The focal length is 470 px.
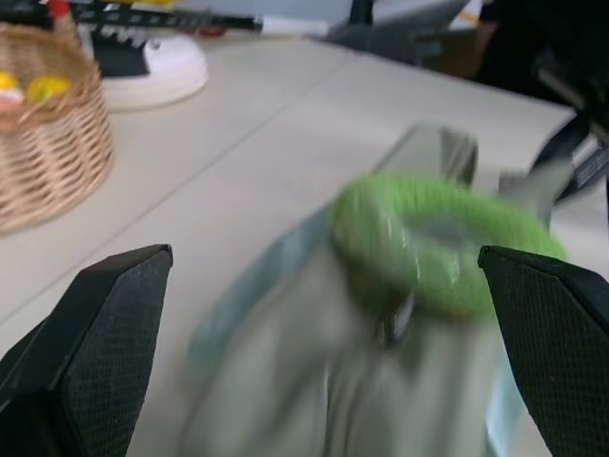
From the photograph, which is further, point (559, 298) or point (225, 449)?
point (225, 449)

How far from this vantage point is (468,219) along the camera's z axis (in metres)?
0.165

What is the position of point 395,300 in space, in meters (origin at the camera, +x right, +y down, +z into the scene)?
(0.029, 0.023, 0.150)

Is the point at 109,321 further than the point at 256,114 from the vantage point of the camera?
No

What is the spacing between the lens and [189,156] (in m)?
0.474

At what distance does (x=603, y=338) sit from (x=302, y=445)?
0.080 metres

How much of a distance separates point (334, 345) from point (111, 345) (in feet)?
0.277

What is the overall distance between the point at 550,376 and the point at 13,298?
33.5 centimetres

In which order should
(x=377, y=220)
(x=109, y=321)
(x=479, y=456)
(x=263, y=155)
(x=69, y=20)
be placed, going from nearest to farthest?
(x=109, y=321) < (x=479, y=456) < (x=377, y=220) < (x=69, y=20) < (x=263, y=155)

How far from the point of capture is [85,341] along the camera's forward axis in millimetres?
61

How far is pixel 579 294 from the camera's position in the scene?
0.239ft

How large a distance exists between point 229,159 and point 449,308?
37.2cm

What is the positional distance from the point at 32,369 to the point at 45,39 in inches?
18.06

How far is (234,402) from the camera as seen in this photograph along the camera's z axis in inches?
5.12

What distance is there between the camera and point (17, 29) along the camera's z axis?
42.1cm

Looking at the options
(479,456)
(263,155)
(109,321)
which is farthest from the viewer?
(263,155)

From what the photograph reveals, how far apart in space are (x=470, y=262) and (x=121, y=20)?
0.469 meters

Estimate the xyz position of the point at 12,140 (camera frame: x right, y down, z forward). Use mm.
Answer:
(-206, -62, 316)

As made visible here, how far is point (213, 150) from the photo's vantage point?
487 millimetres

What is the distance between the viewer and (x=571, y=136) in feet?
0.889

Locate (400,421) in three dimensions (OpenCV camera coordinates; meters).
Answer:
(0.024, 0.049, 0.118)

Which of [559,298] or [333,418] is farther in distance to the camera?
[333,418]

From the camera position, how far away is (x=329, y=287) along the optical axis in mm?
157
